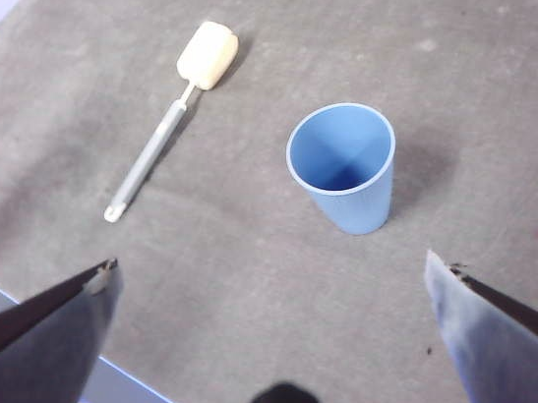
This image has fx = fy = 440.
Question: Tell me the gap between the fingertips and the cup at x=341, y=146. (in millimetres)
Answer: 270

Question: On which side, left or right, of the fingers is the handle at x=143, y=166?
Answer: left

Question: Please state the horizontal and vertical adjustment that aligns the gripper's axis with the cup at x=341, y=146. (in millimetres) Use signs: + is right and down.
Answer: 57, 37

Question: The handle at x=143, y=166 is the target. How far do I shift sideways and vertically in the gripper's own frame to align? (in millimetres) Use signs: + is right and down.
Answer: -157, 95

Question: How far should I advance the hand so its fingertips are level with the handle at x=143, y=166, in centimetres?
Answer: 38

